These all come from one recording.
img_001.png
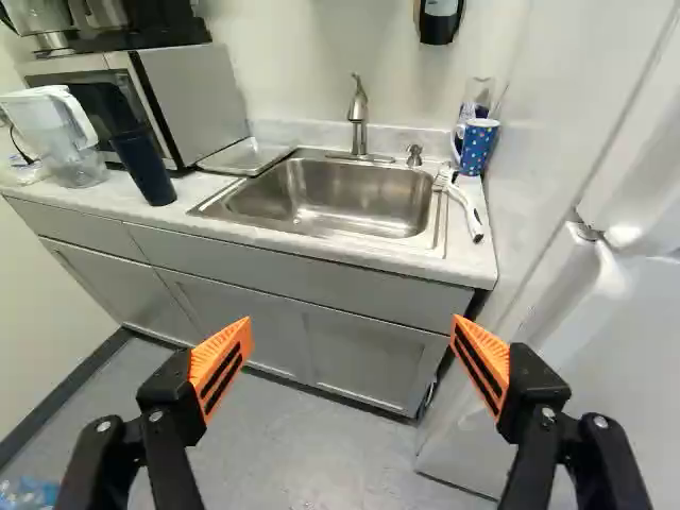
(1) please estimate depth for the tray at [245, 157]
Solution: 90.2 centimetres.
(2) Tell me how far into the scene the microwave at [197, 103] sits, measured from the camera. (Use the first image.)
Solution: I'd estimate 77.5 centimetres.
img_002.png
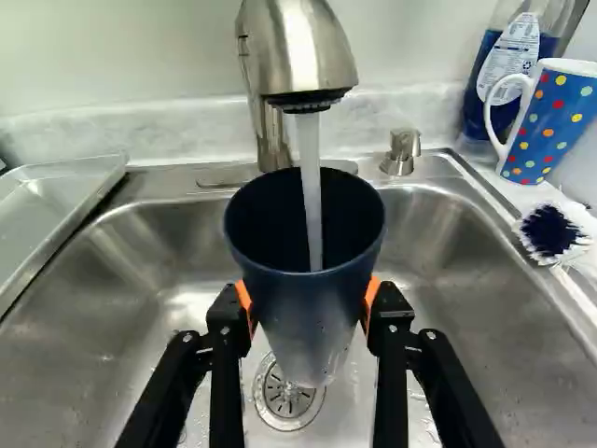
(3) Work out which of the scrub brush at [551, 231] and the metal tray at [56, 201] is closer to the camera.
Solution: The scrub brush is the nearer one.
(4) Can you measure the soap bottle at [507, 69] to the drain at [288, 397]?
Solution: It comes to 56.2 centimetres.
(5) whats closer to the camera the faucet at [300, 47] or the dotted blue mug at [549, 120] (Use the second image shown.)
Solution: The faucet is closer.
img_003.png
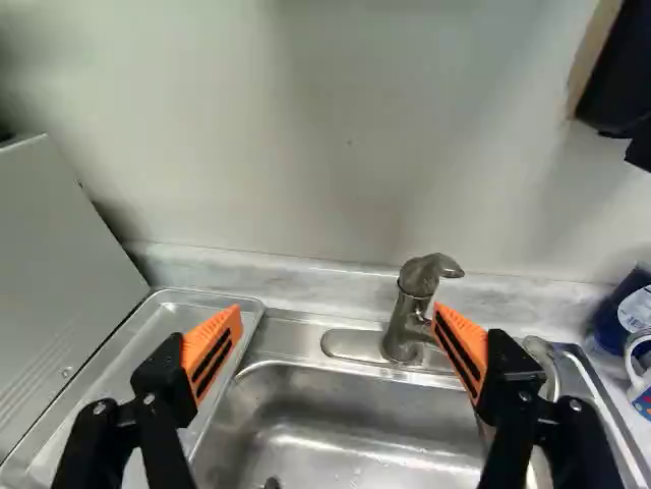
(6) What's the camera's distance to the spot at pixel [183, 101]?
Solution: Its depth is about 31.3 centimetres.
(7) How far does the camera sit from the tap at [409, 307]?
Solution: Its depth is about 31.1 centimetres.
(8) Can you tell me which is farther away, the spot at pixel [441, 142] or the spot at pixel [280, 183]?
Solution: My answer is the spot at pixel [280, 183].
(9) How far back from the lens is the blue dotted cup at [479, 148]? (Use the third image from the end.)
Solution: Somewhere near 70.1 centimetres.
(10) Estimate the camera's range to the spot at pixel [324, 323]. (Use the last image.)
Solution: Around 45.1 centimetres.
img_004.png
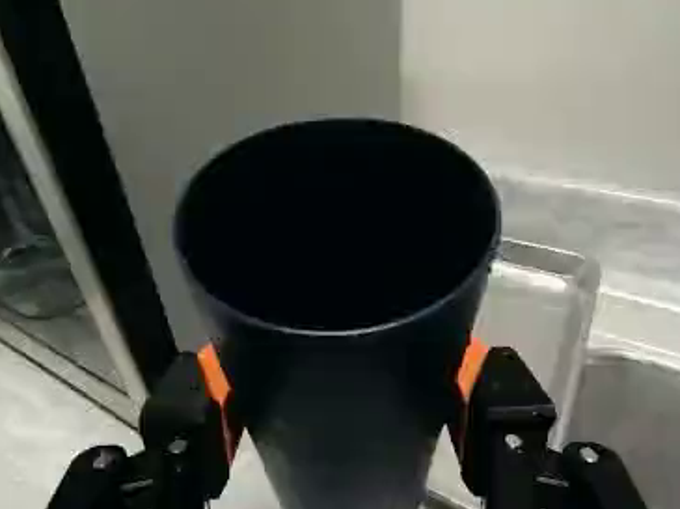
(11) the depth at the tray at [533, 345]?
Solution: It's roughly 41.1 centimetres from the lens.
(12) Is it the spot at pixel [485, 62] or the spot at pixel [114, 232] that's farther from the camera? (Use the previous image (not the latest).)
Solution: It's the spot at pixel [114, 232].
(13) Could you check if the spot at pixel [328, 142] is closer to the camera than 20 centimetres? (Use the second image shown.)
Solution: nope
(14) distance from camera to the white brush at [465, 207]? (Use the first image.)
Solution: Roughly 60.8 centimetres from the viewpoint.
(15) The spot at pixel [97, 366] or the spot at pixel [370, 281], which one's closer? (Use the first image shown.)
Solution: The spot at pixel [370, 281] is closer.
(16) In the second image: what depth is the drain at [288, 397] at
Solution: Its depth is about 33.8 centimetres.
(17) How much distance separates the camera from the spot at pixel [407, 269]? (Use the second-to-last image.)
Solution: Approximately 29.7 centimetres.
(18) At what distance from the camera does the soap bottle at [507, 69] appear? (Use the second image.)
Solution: It's about 29.0 centimetres away.
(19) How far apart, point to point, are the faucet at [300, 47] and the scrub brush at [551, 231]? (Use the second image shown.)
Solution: It comes to 28.0 centimetres.
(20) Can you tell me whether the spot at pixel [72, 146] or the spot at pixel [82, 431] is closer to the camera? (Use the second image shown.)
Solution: The spot at pixel [82, 431], it seems.
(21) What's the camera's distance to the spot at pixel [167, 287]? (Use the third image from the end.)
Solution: 40.9 centimetres, roughly.
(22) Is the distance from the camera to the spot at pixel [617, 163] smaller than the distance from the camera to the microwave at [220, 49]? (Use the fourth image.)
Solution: nope
